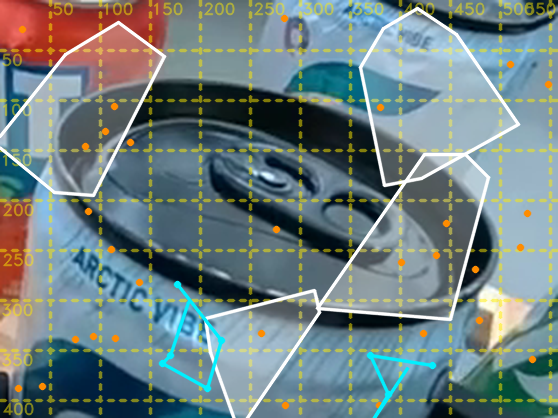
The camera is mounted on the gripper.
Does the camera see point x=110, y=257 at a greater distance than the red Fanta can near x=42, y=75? Nope
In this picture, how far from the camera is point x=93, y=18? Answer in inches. 6.9 inches
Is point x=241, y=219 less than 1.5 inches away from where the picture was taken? Nope
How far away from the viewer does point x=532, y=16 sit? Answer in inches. 6.1 inches
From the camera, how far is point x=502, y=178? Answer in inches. 80.1 inches
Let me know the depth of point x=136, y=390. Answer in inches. 3.0 inches
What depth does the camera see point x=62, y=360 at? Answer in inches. 3.1 inches
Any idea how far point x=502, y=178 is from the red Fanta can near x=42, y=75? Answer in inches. 77.3 inches
